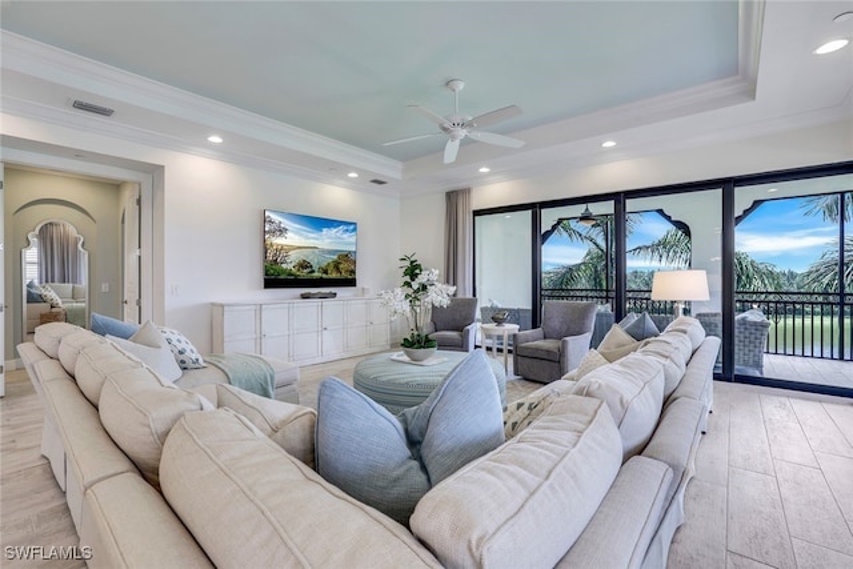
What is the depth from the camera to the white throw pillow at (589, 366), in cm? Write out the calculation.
Edge pixels: (573, 379), (607, 359)
True span across the line of sight: about 19.3 cm
Apparent span = sqrt((607 - 573)^2 + (379 - 359)^2) = 39 px
Focal length: about 410 px
Depth = focal length * true span / apparent span = 410 * 19.3 / 39 = 202.9 cm
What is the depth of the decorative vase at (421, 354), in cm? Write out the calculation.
Edge pixels: (402, 350), (436, 350)
True span across the line of sight: about 28.1 cm
Apparent span = 436 - 402 = 34 px
Depth = focal length * true span / apparent span = 410 * 28.1 / 34 = 338.9 cm
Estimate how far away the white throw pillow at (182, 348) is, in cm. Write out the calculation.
Edge pixels: (168, 327), (192, 369)
True span across the line of sight: about 33.1 cm
Apparent span = sqrt((192 - 168)^2 + (369 - 327)^2) = 48 px
Depth = focal length * true span / apparent span = 410 * 33.1 / 48 = 282.7 cm
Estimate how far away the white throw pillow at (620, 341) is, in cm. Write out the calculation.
Edge pixels: (628, 333), (605, 360)
True span across the line of sight: about 19.9 cm
Apparent span = sqrt((628 - 605)^2 + (360 - 333)^2) = 35 px
Depth = focal length * true span / apparent span = 410 * 19.9 / 35 = 233.1 cm
